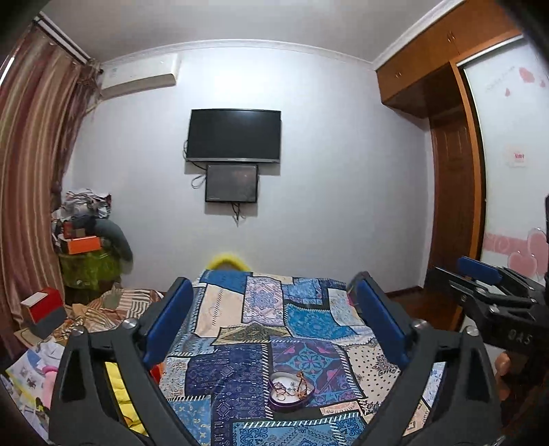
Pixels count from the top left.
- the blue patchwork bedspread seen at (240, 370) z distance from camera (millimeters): 399
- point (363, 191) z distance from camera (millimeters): 1801
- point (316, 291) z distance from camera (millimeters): 973
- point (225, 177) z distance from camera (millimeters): 1547
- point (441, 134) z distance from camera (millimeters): 1641
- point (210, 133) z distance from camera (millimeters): 1503
